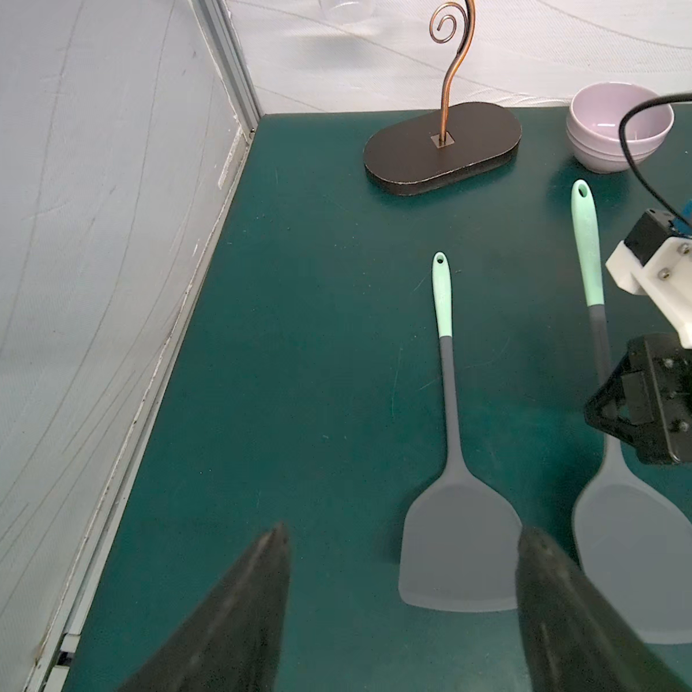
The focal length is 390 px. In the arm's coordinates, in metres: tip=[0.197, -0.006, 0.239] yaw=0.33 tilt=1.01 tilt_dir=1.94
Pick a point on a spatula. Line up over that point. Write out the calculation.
Spatula: pixel (460, 541)
Going straight down, the gripper lands at: (423, 575)
Gap right in the image ≈ 0.028 m
Gap up in the image ≈ 0.021 m
Image right, in the arm's axes = (cos(yaw), sin(yaw)) = (cos(0.33), sin(0.33)) = (0.946, 0.324)
Image up, in the arm's axes = (-sin(yaw), cos(yaw)) = (-0.324, 0.946)
Move = gap right * image right + gap up * image up = 0.028 * (0.946, 0.324) + 0.021 * (-0.324, 0.946) = (0.020, 0.029) m
Target = tip + move = (0.197, -0.006) + (0.020, 0.029) = (0.217, 0.023) m
Length of the move = sqrt(0.020^2 + 0.029^2) = 0.035 m
Lined up to begin with (within 0.02 m)? 0.035 >= 0.02, so no
